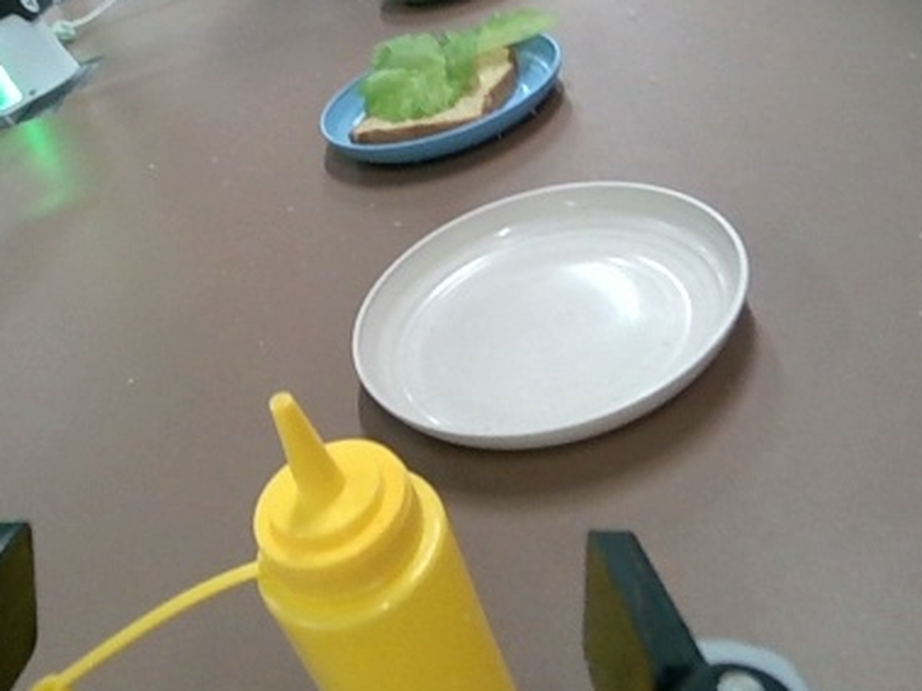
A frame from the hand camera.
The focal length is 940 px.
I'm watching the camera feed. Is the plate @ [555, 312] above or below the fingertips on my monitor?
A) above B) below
A
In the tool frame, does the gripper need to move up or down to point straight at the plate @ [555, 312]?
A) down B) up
A
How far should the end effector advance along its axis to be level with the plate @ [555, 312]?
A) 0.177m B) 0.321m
B
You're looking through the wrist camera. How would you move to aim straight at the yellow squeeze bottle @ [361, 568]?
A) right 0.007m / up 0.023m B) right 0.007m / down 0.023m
B
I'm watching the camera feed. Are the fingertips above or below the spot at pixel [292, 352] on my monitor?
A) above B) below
B
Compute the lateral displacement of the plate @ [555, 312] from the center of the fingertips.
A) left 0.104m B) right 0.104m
B
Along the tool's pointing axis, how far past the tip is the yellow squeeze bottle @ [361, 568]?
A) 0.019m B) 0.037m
B
